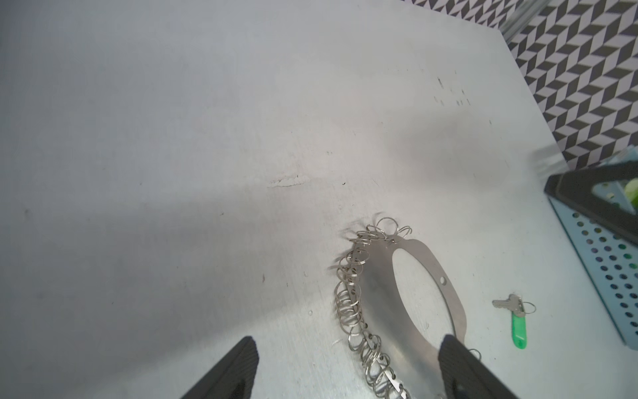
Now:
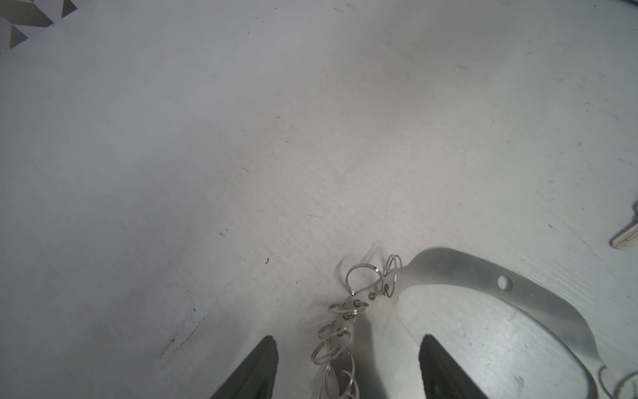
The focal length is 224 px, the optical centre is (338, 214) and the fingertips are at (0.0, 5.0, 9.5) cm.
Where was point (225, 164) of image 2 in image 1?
[345, 121]
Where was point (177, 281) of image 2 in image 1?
[295, 155]
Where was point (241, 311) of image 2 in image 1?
[320, 195]
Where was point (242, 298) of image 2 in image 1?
[323, 190]
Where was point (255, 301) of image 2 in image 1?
[329, 196]
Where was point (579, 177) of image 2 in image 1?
[496, 265]
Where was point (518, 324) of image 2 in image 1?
[439, 302]
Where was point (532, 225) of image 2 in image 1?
[466, 268]
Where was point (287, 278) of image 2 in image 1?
[349, 199]
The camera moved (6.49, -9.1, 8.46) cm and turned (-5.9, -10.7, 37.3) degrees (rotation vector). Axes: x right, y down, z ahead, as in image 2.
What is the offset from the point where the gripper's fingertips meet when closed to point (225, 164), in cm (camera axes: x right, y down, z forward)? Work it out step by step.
Same point in image 1: (345, 121)
Lens distortion: small, but non-square pixels can throw off triangulation
Depth by eye ≈ 16.6 cm
Right of the camera ≈ -8.4 cm
Down from the camera ≈ -3.5 cm
Offset = (right, down, depth) − fingertips = (-8.4, -3.5, 16.6) − (0.0, 5.0, 9.5) = (-8.4, -8.5, 7.1) cm
Would the fingertips close on that exact spot? no
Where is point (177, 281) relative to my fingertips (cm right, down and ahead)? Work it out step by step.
Same point in image 1: (295, 155)
Lens distortion: small
Without the rotation = (295, 155) rotated by (5.9, 10.7, -37.3) degrees = (300, 159)
Shift in x = 300 − 177 = 123 px
Pixels from centre = 300 − 338 = -38 px
Depth = (focal length × move right − pixels from centre × move ahead) ÷ shift = (224 × 6.49 − (-38) × 8.46) ÷ 123 = (1453.76 − (-321.48)) ÷ 123 = 1775.24 ÷ 123 = 14.4 cm
Right of the camera ≈ -10.4 cm
Down from the camera ≈ 4.1 cm
Offset = (right, down, depth) − fingertips = (-10.4, 4.1, 14.4) − (0.0, 5.0, 9.5) = (-10.4, -0.9, 4.9) cm
Would the fingertips close on that exact spot? no
